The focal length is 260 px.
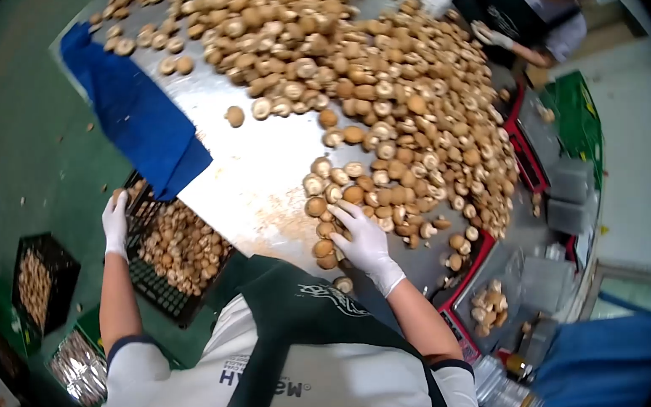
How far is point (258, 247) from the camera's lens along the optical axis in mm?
501

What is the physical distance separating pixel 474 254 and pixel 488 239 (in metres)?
0.058

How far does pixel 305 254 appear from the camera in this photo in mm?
527

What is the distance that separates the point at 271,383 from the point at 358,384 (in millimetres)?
79

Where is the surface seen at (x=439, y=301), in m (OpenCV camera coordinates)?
(0.296, 0.245, 0.581)

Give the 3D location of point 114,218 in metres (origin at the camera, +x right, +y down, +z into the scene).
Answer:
(-0.414, 0.027, 0.385)

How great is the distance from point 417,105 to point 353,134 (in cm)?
16.2

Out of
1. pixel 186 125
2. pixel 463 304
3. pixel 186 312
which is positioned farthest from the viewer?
pixel 186 312

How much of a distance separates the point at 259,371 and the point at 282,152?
42.5cm

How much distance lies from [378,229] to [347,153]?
0.183 meters

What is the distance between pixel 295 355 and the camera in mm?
207

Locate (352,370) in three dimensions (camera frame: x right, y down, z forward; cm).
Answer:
(2.9, 15.4, 20.3)

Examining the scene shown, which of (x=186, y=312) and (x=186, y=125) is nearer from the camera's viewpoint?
(x=186, y=125)

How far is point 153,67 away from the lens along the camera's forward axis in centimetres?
42.3

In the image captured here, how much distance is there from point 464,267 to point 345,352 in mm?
549

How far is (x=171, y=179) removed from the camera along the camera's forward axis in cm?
44.7

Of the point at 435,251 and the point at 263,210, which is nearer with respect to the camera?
the point at 263,210

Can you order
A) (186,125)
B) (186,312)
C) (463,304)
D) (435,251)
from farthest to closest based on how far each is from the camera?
1. (186,312)
2. (435,251)
3. (463,304)
4. (186,125)

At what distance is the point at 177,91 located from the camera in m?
0.447

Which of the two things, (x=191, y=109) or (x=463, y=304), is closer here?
(x=191, y=109)

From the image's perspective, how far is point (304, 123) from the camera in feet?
1.766

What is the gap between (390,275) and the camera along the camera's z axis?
43.0 centimetres

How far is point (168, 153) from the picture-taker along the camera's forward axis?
44.1 centimetres
